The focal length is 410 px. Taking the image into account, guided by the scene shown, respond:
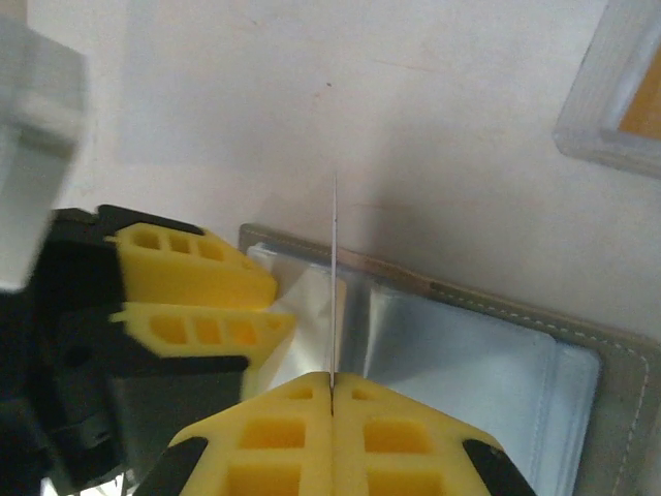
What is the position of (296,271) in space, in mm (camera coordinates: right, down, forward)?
(-13, 10, 168)

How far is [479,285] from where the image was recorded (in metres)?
0.12

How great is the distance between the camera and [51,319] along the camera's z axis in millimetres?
112

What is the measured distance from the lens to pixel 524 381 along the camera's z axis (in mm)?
111

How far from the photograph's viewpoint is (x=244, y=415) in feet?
0.23

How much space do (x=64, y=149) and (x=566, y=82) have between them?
111 millimetres

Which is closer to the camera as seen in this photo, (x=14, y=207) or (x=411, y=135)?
(x=14, y=207)

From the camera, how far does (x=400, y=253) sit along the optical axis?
0.450 ft

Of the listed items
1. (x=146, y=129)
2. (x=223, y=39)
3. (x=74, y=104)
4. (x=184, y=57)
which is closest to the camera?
(x=74, y=104)

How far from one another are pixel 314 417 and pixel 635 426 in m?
0.08

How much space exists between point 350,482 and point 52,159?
70 millimetres

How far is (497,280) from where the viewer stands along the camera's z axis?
4.57 inches

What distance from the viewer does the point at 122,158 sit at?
28.6 cm

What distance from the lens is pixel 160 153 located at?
0.805 feet

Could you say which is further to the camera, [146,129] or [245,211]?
[146,129]

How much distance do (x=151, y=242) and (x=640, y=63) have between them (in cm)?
15.1

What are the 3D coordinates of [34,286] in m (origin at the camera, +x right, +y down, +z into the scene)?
(-0.080, 0.010, 0.109)

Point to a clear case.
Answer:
(620, 93)
